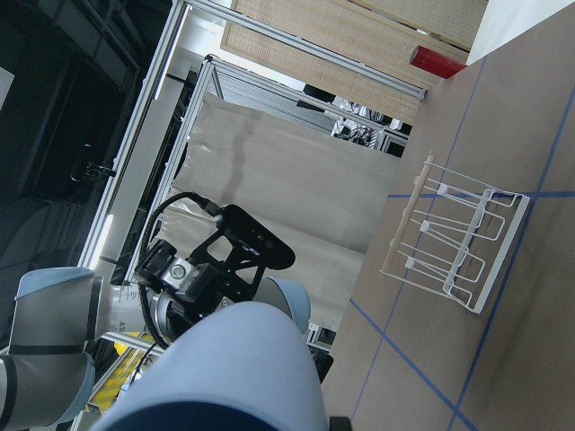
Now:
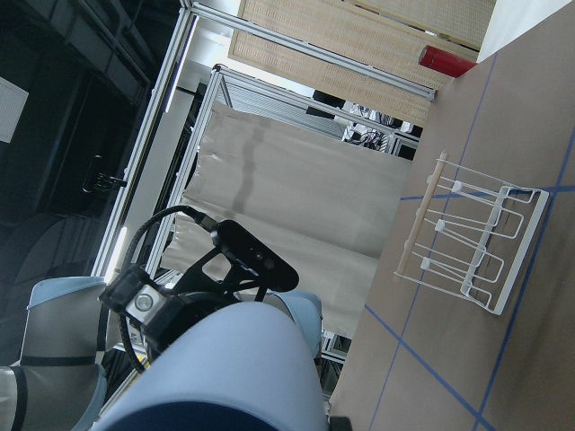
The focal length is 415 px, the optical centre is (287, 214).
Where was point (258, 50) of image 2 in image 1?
[251, 42]
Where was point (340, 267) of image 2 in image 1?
[326, 261]
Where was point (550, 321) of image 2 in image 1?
[526, 321]
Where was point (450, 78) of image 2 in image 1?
[440, 79]
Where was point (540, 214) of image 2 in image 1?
[521, 217]
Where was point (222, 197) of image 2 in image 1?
[211, 188]
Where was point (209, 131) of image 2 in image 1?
[200, 122]
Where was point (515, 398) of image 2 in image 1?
[490, 393]
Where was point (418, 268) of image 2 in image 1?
[402, 266]
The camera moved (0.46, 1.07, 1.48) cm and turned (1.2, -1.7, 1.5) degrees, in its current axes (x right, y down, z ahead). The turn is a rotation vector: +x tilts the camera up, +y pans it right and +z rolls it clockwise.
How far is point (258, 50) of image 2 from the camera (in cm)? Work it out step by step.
Same point in image 1: (251, 42)
Lens distortion: small
Corrected for the turn = (251, 42) rotated by (-1.2, 1.7, -1.5) degrees = (259, 53)
Parallax in y = 53 - 50 = 3 px, too small to triangulate
Estimated depth ≈ 193.2 cm
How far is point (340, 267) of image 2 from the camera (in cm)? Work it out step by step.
Same point in image 1: (326, 261)
Lens distortion: small
Corrected for the turn = (326, 261) rotated by (-1.2, 1.7, -1.5) degrees = (340, 269)
Parallax in y = 269 - 267 = 2 px, too small to triangulate
Estimated depth ≈ 203.0 cm
